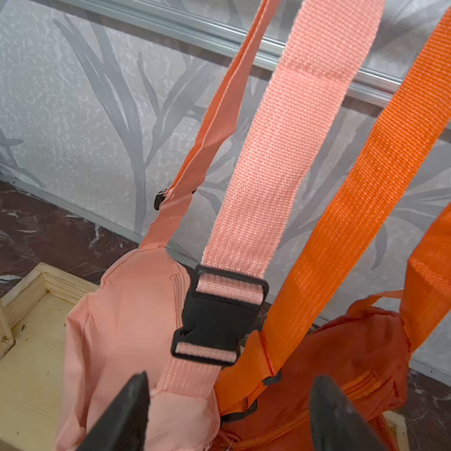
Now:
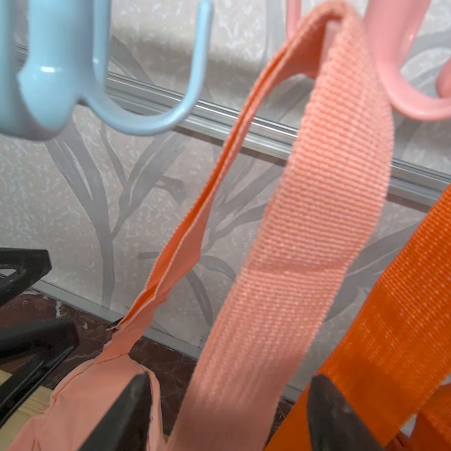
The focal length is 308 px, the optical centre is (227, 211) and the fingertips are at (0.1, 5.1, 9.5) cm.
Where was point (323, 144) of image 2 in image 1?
out of view
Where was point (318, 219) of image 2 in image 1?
[330, 28]
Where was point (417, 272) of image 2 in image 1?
[404, 104]
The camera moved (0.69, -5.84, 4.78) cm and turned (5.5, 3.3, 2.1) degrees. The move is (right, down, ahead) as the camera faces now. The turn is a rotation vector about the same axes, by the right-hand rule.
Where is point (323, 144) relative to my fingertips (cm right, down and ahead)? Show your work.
Same point in image 1: out of view, so can't triangulate
Estimated depth ≈ 7.6 cm
Right of the camera ≈ 2.4 cm
Down from the camera ≈ -1.5 cm
Offset = (right, down, depth) - fingertips = (2.4, -1.5, 7.6) - (0.1, 5.1, 9.5) = (2.3, -6.6, -1.9) cm
Between the fingers? no
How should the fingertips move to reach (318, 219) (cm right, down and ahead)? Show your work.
Same point in image 1: (330, 28)
Lens distortion: small, but non-square pixels can throw off triangulation
Estimated depth ≈ 8.4 cm
Right of the camera = (x - centre x) · depth / focal length = (318 - 227) · 8.4 / 308 = 2.5 cm
Down from the camera = (y - centre y) · depth / focal length = (219 - 211) · 8.4 / 308 = 0.2 cm
Offset = (right, down, depth) - fingertips = (2.5, 0.2, 8.4) - (0.1, 5.1, 9.5) = (2.4, -4.9, -1.1) cm
Between the fingers? no
